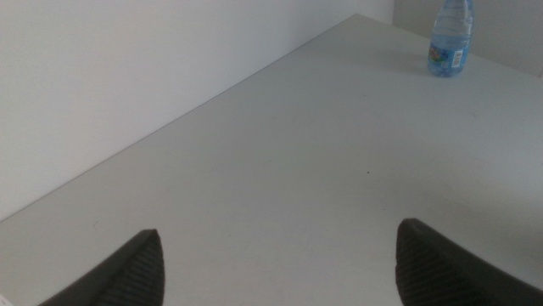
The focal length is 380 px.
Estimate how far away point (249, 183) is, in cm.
59.5
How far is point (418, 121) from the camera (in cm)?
63.0
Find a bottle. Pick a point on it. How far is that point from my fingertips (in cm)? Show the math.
Where the fingertips would meet: pixel (284, 253), depth ≈ 11.9 cm
Bottle: pixel (451, 33), depth ≈ 63.9 cm
Ahead = object depth - fingertip depth = 63.9 - 11.9 = 52.0 cm
Right of the fingertips ≈ 29.4 cm
Down from the fingertips ≈ -22.8 cm
Straight-line distance = √(ahead² + right² + down²) = √(52.0² + 29.4² + (-22.8)²) = 63.9 cm
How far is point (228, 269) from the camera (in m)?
0.495
